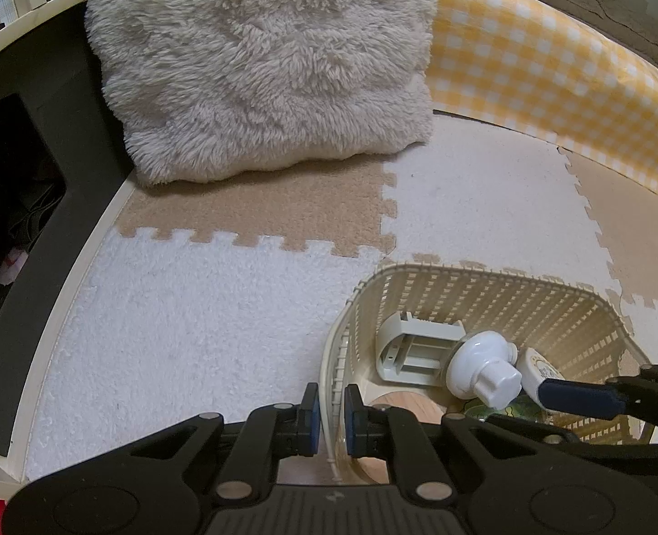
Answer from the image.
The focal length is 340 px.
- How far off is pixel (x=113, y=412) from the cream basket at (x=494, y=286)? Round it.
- 30 cm
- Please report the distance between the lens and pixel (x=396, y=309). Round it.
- 22 cm
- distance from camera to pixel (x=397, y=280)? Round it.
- 19 cm
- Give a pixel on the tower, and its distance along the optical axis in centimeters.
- No tower in view, so I can't say.
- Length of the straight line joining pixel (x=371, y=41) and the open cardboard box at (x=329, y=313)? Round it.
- I don't see any open cardboard box in this image.
